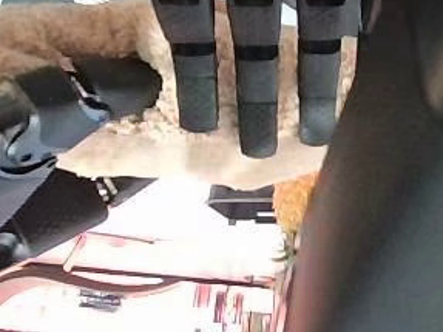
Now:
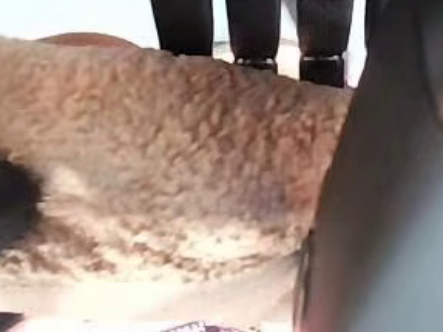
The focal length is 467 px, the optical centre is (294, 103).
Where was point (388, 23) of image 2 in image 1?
on the gripper
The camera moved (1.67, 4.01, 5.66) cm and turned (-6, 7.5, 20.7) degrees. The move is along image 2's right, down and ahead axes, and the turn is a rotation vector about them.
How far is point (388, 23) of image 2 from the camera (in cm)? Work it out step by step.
Same point in image 1: it moves with the camera, so can't triangulate
Estimated depth ≈ 6.6 cm
